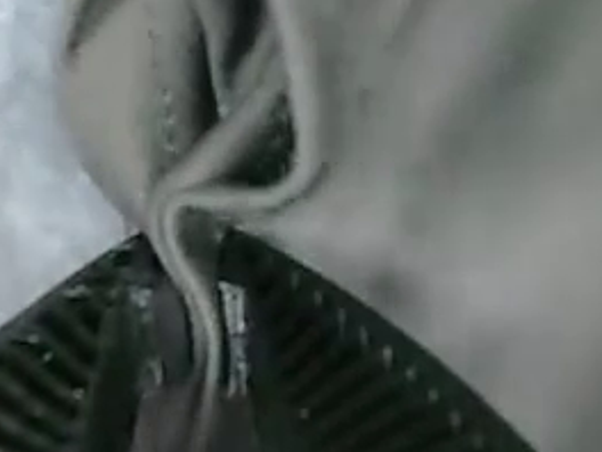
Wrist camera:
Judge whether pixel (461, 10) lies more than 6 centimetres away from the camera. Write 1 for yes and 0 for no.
1
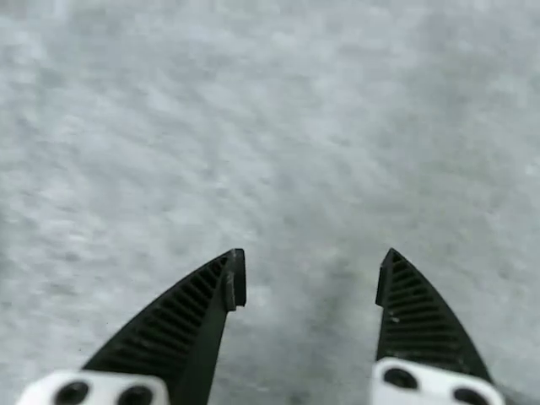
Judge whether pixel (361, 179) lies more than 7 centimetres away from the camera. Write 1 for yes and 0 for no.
1
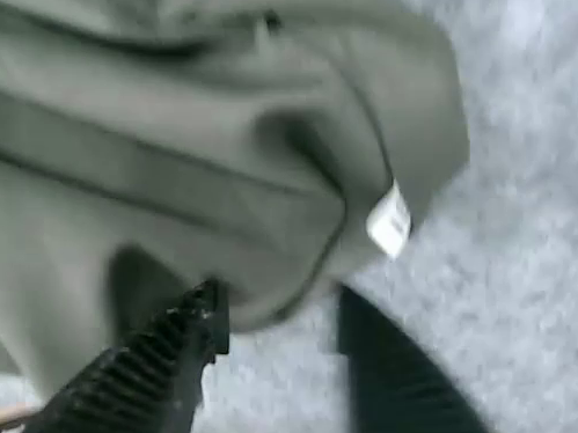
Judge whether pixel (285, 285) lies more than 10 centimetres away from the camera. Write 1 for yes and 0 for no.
1
